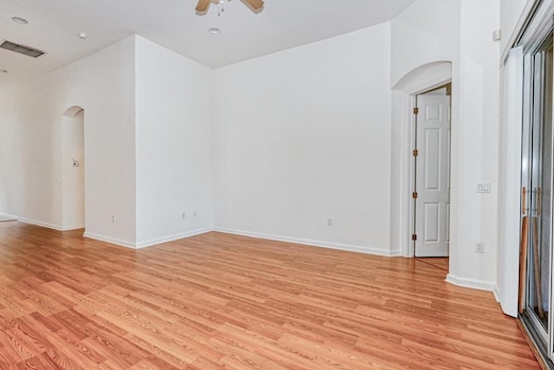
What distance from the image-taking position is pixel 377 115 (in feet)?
14.4

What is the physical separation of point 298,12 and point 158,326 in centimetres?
412

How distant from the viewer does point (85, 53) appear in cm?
496

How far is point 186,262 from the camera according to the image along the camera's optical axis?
12.7 ft

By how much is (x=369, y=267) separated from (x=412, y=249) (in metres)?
0.96

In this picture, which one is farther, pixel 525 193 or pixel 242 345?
pixel 525 193

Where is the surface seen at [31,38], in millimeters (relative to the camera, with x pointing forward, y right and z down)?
(4290, -4058, -2413)

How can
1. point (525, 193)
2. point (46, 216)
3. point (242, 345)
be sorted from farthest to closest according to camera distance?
point (46, 216)
point (525, 193)
point (242, 345)

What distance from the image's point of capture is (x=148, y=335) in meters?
2.08

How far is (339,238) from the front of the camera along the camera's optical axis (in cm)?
472

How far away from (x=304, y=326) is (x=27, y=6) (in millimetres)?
5076

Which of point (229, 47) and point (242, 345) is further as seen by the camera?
point (229, 47)

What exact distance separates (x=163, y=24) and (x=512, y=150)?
4.54 metres

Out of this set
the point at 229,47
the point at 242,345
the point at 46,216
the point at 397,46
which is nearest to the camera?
the point at 242,345

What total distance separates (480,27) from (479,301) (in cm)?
279

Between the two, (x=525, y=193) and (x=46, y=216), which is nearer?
(x=525, y=193)

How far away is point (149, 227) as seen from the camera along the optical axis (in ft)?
15.3

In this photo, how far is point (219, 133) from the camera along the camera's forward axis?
19.5ft

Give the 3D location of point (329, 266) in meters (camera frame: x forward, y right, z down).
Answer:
(3.84, 0.68, 1.09)

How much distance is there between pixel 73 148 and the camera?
5899mm

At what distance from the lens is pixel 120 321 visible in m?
2.25

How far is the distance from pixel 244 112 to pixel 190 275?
340cm

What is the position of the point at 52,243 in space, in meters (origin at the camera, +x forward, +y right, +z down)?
(4.70, -4.02, 1.04)
